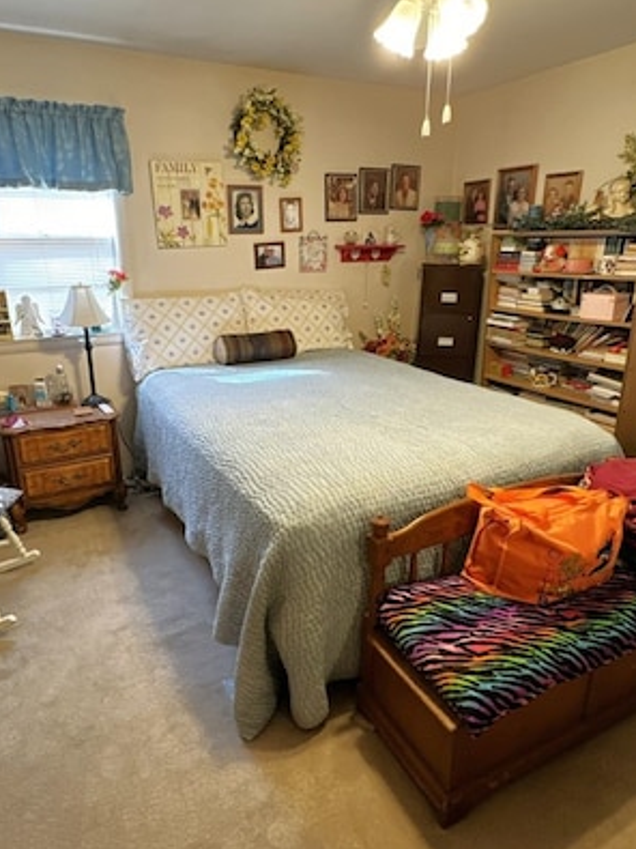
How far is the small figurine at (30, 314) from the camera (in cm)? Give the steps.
Opposite edges: (26, 294), (32, 338)
Real size ≈ 25.7 cm
Apparent size = √((32 - 26)² + (338 - 294)²) = 44 px
Focal length ≈ 540 px
Depth = focal length · real size / apparent size = 540 · 25.7 / 44 = 315.4 cm
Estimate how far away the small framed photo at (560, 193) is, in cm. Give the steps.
Opposite edges: (561, 172), (561, 213)
Real size ≈ 26.1 cm
Apparent size = 213 - 172 = 41 px
Depth = focal length · real size / apparent size = 540 · 26.1 / 41 = 343.8 cm
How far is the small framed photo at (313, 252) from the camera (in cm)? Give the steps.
Opposite edges: (313, 231), (313, 273)
Real size ≈ 30.1 cm
Apparent size = 273 - 231 = 42 px
Depth = focal length · real size / apparent size = 540 · 30.1 / 42 = 387.0 cm
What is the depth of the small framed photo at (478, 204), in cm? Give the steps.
Opposite edges: (477, 179), (475, 225)
Real size ≈ 33.9 cm
Apparent size = √((477 - 475)² + (225 - 179)²) = 46 px
Depth = focal length · real size / apparent size = 540 · 33.9 / 46 = 398.0 cm
